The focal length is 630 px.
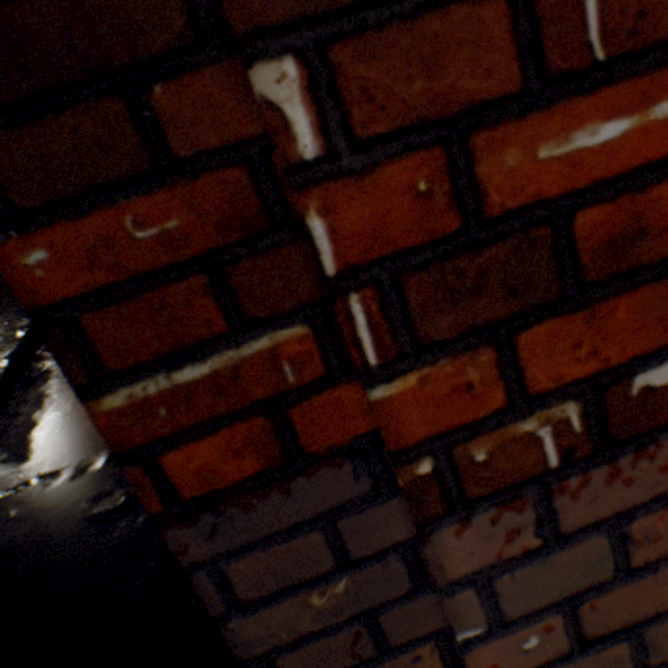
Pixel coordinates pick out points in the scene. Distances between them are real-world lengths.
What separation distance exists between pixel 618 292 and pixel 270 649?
68cm

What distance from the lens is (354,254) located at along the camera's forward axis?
49cm

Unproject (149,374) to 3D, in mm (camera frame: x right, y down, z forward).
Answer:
(-191, 37, 698)

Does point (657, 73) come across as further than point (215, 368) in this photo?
No

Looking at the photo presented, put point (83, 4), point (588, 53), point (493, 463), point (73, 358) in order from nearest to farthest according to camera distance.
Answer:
point (588, 53), point (83, 4), point (493, 463), point (73, 358)

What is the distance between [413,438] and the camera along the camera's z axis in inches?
23.1

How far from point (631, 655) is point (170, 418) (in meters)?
0.62

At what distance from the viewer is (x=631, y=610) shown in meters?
0.75

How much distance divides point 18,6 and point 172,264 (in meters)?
0.26

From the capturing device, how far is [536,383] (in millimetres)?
577

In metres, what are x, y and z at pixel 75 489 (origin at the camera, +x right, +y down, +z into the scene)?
(-1.47, 0.86, 3.94)

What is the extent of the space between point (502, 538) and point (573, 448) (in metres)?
0.12

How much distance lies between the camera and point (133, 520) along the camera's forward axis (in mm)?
3531

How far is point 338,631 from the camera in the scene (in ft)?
3.05

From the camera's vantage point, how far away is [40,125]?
1.85 feet

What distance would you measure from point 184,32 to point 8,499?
4146mm

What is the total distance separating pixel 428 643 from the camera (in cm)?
97

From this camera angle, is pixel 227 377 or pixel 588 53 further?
pixel 227 377

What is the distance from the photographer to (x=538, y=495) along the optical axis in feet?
2.11

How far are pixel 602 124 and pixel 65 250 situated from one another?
50cm

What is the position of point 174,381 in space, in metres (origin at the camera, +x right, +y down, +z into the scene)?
(-0.17, 0.05, 0.71)

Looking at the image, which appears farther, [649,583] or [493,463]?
[649,583]

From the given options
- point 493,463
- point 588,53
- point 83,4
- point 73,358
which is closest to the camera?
point 588,53
